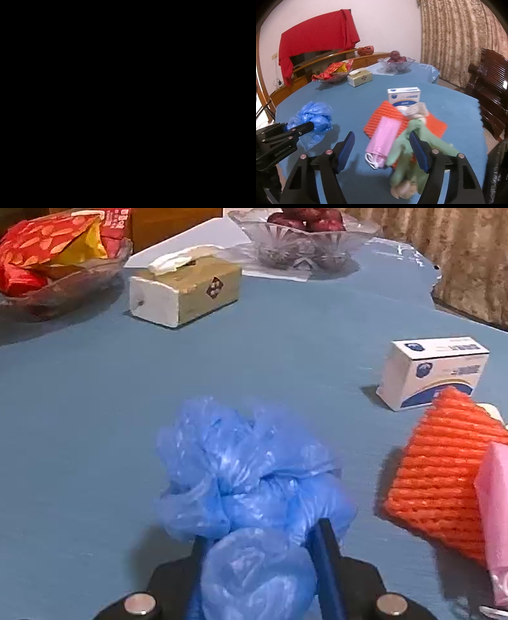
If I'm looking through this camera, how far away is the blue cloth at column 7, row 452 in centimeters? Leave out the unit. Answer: 27
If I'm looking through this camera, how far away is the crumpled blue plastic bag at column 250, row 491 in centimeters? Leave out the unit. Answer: 12
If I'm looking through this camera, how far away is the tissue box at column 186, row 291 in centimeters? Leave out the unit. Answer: 42
